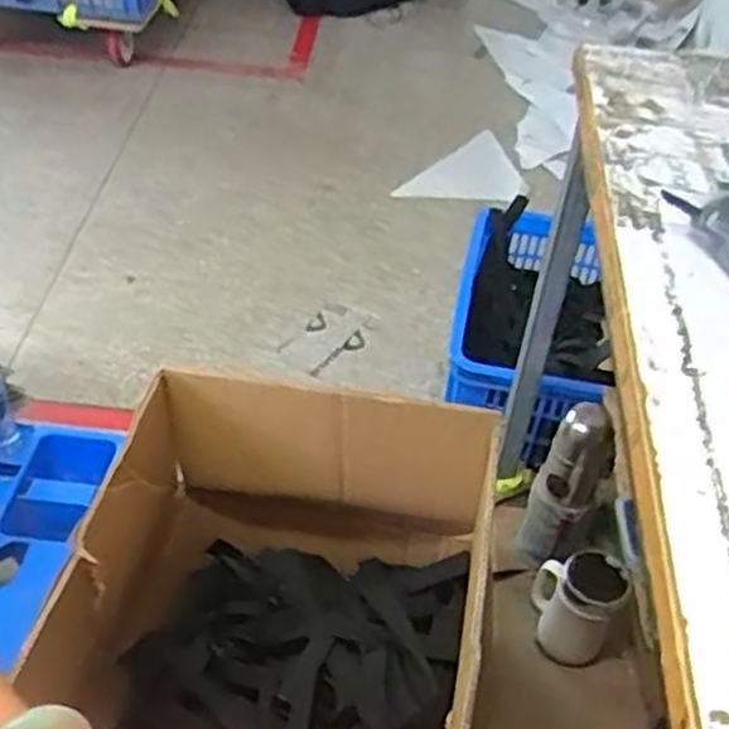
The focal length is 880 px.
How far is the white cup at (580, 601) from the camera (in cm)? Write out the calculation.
Opposite edges: (580, 551), (580, 668)
Real size ≈ 13.4 cm
Apparent size = 668 - 551 = 117 px
Distance from the camera = focal length * real size / apparent size = 880 * 13.4 / 117 = 100.8 cm
